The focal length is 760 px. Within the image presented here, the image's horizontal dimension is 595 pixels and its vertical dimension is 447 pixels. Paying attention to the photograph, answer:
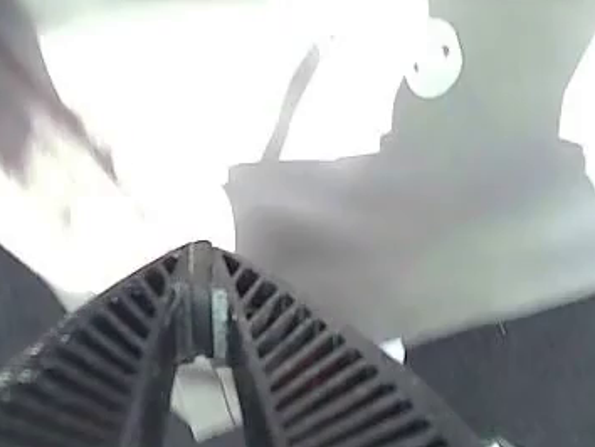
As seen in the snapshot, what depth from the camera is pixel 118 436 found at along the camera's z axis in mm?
90

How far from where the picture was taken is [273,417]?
9.4 cm

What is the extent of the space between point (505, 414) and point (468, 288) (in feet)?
0.22

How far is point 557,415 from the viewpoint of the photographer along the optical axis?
0.843 feet

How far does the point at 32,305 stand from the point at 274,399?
111mm

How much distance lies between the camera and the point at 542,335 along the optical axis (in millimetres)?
226

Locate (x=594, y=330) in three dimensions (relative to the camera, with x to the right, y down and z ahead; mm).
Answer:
(85, 30, 227)

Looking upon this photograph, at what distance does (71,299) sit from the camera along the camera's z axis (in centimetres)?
18.8

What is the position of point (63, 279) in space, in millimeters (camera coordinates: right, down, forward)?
(-56, 13, 184)

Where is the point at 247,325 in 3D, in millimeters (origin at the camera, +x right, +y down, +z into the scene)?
(-7, 15, 111)

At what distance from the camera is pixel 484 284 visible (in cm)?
20.6

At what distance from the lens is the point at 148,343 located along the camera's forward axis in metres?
0.10

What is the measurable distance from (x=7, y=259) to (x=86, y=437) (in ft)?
0.33

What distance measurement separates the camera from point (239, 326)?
0.11 meters

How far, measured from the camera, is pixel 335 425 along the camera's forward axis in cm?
9.3
